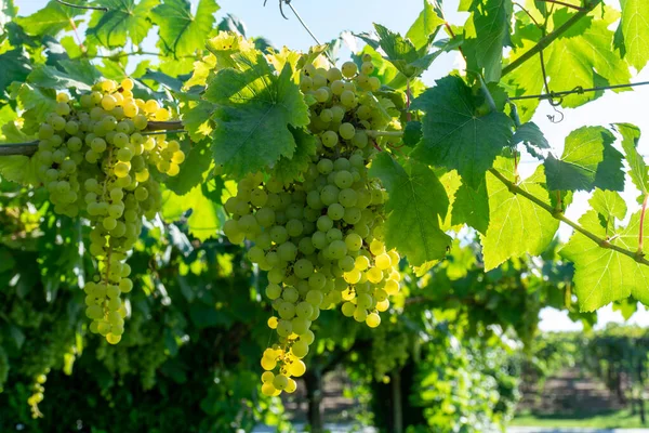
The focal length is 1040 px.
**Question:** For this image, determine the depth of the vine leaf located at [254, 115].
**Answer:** Its depth is about 82.6 centimetres.

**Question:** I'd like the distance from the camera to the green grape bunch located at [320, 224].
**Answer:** It's roughly 81.7 centimetres from the lens.

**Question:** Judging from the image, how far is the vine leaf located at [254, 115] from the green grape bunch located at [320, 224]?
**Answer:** ~10.2 centimetres

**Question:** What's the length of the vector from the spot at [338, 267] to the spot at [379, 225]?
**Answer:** roughly 6.6 centimetres

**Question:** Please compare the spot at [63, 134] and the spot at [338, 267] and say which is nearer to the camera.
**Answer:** The spot at [338, 267] is nearer.

